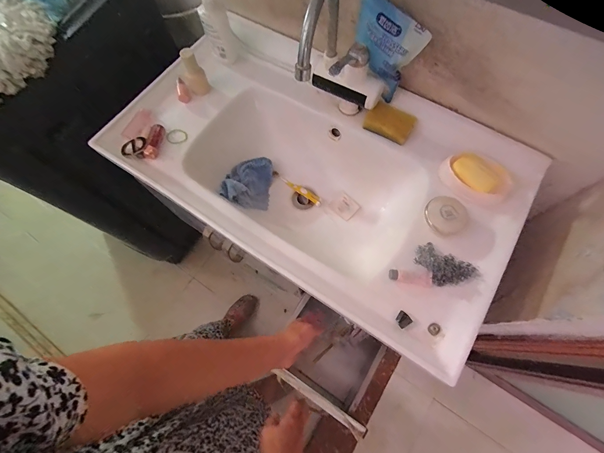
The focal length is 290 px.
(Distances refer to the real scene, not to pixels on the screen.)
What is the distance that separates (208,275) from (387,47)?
3.882 ft

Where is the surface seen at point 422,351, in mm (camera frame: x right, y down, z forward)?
(190, 198, 457)

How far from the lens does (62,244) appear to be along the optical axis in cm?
135.3

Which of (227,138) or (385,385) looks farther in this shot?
(385,385)

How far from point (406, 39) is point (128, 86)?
2.773 feet

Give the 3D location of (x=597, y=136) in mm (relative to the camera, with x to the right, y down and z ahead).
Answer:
(551, -169, 539)

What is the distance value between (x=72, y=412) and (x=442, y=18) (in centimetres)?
70.6

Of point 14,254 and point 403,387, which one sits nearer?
point 403,387

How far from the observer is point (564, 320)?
0.431 metres

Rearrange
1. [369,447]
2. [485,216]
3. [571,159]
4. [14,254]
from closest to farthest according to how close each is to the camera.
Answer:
[485,216] → [571,159] → [369,447] → [14,254]

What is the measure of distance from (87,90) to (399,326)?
3.011ft

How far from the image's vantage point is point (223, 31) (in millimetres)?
646

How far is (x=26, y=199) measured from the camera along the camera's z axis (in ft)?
4.315

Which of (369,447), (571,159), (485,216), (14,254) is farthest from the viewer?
(14,254)

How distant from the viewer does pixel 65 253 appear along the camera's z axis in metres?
1.361

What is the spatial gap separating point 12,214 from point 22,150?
920mm

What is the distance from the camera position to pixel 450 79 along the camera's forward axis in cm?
54.5

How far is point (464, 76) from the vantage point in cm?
52.9

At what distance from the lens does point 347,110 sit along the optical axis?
628 millimetres

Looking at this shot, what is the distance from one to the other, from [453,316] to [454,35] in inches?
18.81

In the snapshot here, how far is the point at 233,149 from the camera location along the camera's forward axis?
0.680 meters

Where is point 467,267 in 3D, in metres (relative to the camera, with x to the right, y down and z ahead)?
(0.281, 0.070, 0.491)

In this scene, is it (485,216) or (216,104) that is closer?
(485,216)
